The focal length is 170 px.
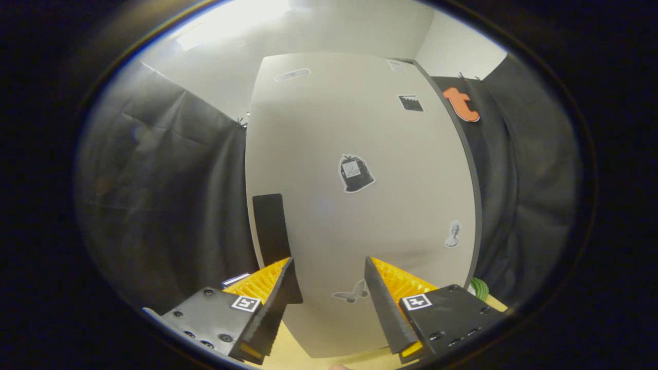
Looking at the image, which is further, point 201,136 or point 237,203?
point 237,203

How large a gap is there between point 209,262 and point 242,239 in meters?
0.271

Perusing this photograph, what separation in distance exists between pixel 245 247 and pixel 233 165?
1.727 ft

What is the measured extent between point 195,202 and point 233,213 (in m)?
0.243

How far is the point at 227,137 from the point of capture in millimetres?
780

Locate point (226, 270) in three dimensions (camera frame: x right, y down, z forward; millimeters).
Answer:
(-504, 427, 592)

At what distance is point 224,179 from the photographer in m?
0.743

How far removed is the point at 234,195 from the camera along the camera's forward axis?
79.4 centimetres

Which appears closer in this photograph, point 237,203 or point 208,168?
point 208,168

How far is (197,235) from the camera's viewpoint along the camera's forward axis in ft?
1.685

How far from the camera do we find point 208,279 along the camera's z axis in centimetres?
47.1

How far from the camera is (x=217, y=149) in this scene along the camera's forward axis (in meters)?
0.702

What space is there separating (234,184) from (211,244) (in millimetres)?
391

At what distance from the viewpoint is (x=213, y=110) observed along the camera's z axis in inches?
25.27

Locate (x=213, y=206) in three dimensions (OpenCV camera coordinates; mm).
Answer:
(-563, 82, 642)

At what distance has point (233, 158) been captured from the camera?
82.6cm

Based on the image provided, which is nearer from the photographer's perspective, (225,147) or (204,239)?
(204,239)
